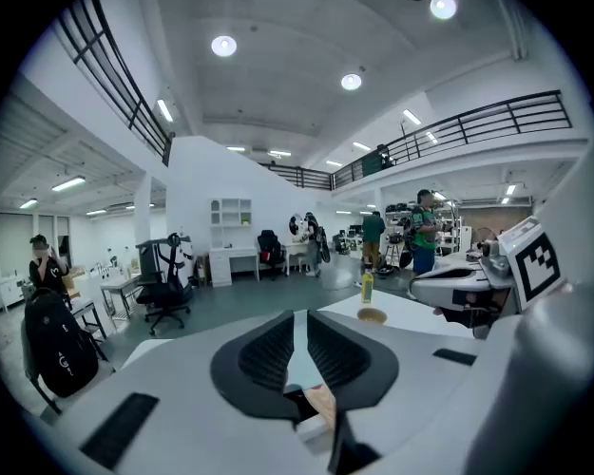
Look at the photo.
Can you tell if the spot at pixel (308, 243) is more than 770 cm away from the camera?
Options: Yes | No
No
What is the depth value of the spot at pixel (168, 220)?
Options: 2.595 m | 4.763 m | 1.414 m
2.595 m
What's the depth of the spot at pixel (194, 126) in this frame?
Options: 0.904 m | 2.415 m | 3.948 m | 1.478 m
3.948 m
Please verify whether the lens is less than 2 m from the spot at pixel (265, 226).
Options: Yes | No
No
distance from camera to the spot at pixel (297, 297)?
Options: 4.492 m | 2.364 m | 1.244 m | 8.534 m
2.364 m
